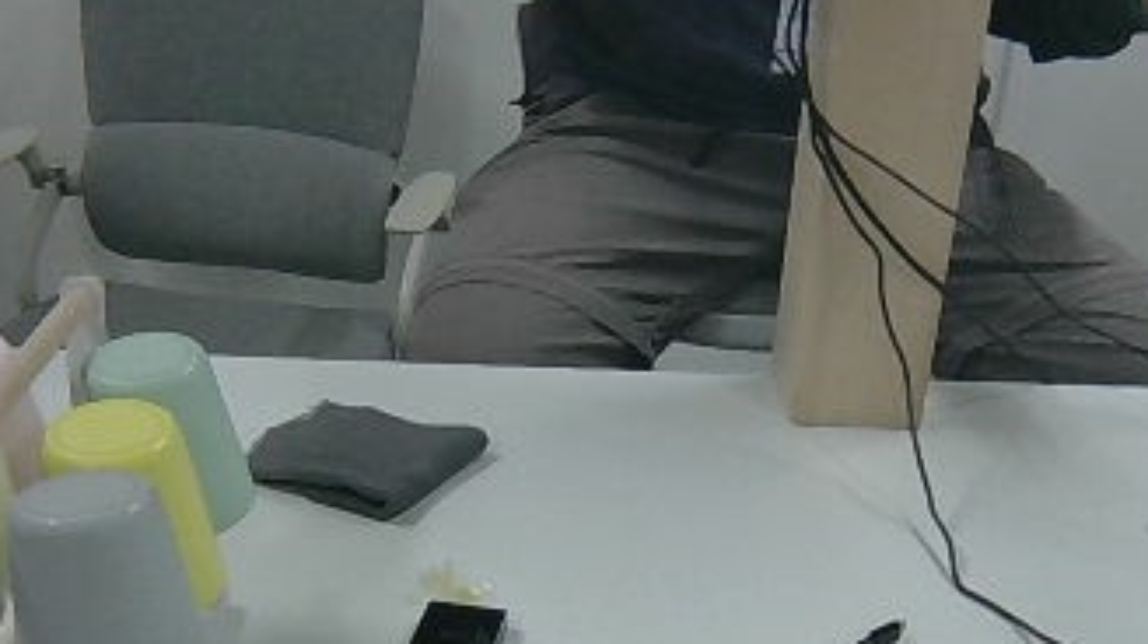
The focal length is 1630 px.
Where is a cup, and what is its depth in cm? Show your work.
Position in the image: (166, 369)
Edge pixels: (117, 341), (254, 486)
Size in the image = sqrt((254 - 117)^2 + (486 - 341)^2) = 199 px
Actual size: about 9.2 cm
Distance = focal length * actual size / size in the image = 1630 * 9.2 / 199 = 75.4 cm
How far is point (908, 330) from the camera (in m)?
1.12
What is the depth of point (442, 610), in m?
0.86
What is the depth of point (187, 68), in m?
2.05
